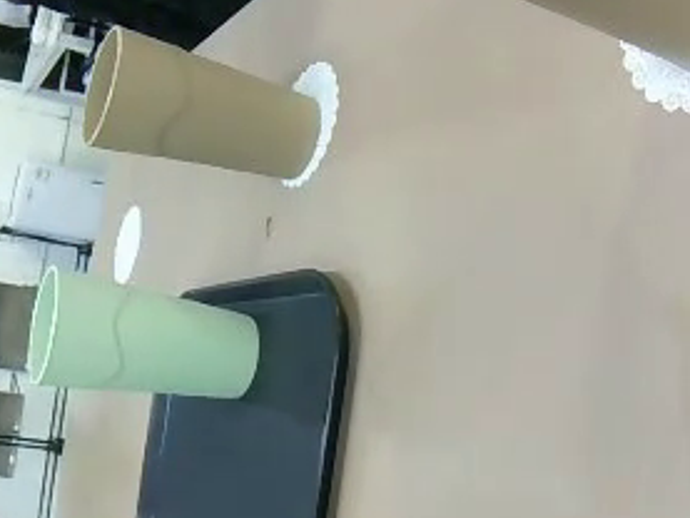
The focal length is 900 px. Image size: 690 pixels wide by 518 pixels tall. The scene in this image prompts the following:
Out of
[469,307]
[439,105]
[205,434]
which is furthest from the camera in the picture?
[205,434]

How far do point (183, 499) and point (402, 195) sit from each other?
1.137 ft

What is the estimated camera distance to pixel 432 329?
0.482 m

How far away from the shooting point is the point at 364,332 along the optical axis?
54.3cm

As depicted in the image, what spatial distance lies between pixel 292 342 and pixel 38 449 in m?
3.845

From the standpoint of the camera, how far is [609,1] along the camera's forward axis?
0.992 ft

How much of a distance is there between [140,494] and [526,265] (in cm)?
50.7

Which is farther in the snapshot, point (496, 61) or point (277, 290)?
point (277, 290)

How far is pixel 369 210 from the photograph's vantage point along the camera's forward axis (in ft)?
1.854

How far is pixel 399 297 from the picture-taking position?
0.518 m

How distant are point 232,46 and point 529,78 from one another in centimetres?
47.0

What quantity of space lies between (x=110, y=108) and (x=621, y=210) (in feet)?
1.115

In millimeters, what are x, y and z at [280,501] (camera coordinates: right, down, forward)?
(-41, 159, 577)

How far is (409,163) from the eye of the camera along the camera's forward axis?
535mm

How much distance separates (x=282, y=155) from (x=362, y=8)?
0.121 m

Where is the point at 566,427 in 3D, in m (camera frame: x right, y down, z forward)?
(0.097, 0.071, 0.379)

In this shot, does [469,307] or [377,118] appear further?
[377,118]

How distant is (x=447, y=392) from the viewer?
45.9 cm

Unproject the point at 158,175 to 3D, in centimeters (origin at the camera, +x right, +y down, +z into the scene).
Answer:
(-20.6, -9.5, 98.9)

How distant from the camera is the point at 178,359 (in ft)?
2.049

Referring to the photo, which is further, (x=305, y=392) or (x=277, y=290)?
(x=277, y=290)

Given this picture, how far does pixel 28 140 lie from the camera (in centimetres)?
444.6

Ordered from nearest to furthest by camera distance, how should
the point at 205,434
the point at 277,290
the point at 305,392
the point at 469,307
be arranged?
the point at 469,307, the point at 305,392, the point at 277,290, the point at 205,434
